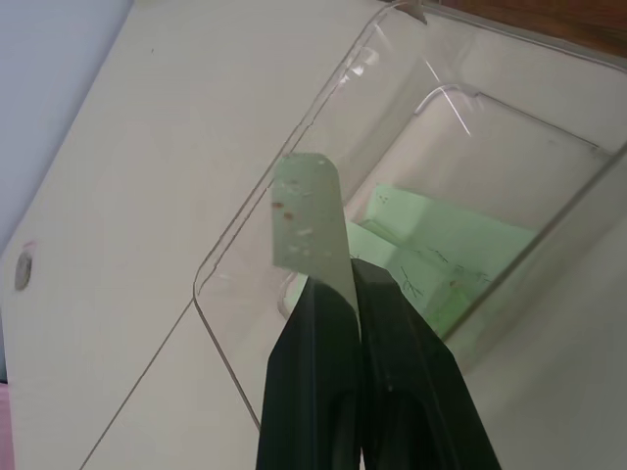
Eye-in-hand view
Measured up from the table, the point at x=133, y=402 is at 0.0 cm.
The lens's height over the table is 16.9 cm.
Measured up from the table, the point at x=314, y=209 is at 10.5 cm.
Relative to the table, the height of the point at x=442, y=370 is 10.3 cm.
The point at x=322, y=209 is 10.3 cm above the table.
